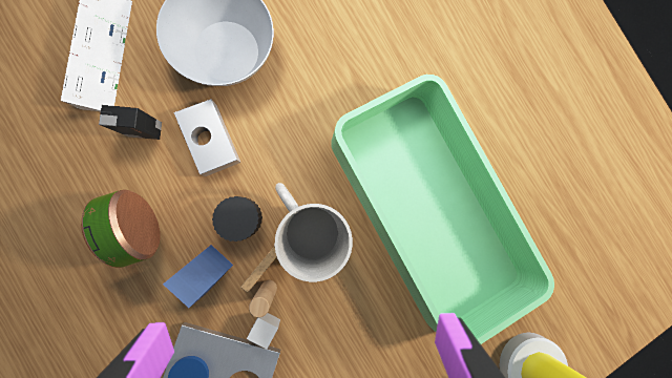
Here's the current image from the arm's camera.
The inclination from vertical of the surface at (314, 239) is 90°.
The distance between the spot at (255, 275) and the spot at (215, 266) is 0.06 m.
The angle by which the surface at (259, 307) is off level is 0°.
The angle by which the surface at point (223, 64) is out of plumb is 90°.
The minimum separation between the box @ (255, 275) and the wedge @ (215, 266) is 0.03 m.
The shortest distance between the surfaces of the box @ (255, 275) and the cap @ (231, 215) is 0.03 m.
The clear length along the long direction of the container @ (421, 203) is 0.30 m.
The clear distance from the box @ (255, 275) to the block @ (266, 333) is 0.03 m.
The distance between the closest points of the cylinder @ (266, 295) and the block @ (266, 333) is 0.02 m.
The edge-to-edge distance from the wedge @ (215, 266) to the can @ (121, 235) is 0.03 m.
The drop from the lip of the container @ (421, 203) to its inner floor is 0.05 m.
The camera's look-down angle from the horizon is 83°.
